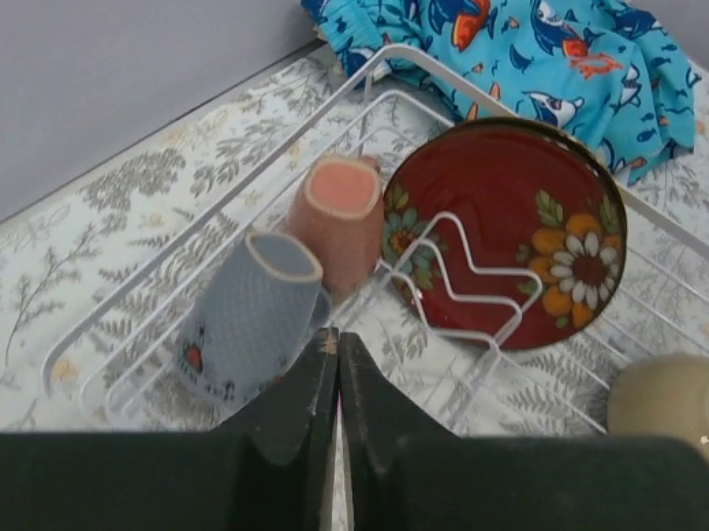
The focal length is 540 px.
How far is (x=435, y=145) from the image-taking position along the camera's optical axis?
0.337 m

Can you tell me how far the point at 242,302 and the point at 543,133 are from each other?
0.195 m

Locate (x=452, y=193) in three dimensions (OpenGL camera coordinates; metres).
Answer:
(0.064, 0.047, -0.355)

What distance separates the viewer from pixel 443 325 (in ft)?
1.300

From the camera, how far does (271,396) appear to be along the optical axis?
95 mm

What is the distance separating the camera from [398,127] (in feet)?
1.595

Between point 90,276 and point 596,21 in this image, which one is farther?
point 596,21

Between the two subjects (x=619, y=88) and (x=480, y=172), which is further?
(x=619, y=88)

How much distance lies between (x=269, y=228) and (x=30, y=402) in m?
0.201

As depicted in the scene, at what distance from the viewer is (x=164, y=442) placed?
0.032m

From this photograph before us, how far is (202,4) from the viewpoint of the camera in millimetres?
395

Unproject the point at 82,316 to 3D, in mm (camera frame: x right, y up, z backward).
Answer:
(-186, -35, -361)

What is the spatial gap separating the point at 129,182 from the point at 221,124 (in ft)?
0.303

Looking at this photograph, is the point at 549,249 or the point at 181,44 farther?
the point at 181,44

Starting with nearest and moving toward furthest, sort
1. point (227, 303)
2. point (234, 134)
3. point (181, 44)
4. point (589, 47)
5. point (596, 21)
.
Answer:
1. point (227, 303)
2. point (181, 44)
3. point (234, 134)
4. point (589, 47)
5. point (596, 21)

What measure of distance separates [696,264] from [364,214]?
0.349 meters

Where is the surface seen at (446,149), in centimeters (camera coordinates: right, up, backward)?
(5.7, 7.2, -33.8)

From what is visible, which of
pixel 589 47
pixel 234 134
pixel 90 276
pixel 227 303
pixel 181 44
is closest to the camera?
pixel 227 303

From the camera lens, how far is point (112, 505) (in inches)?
1.17

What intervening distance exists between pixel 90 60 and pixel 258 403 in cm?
34.8

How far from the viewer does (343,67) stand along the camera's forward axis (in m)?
0.463

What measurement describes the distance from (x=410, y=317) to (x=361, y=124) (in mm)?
184

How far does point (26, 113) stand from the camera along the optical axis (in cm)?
34.7
